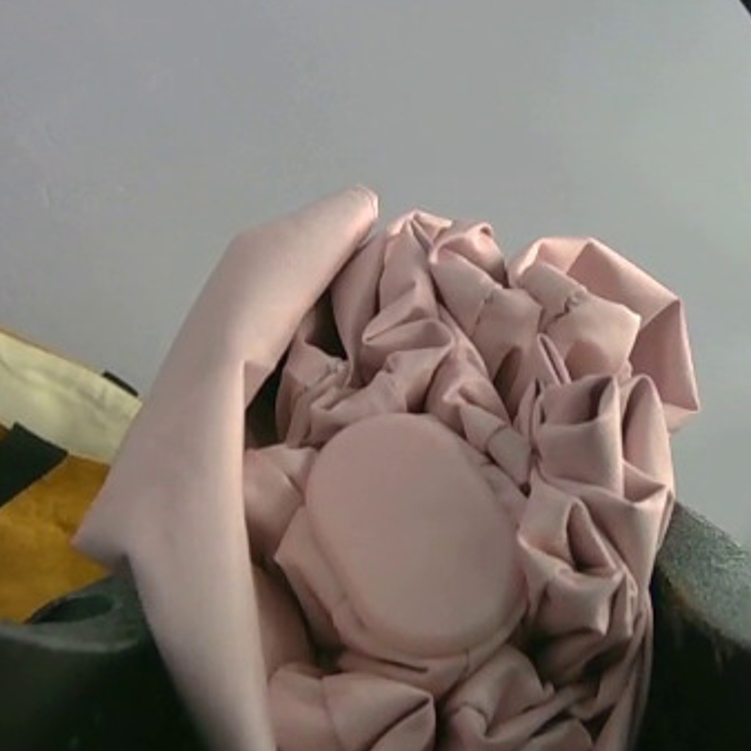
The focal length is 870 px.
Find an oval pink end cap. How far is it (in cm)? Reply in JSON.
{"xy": [416, 536], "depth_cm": 8.6}
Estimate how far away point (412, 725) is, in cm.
7.8
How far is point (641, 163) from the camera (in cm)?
86.8
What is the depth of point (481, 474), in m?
0.090
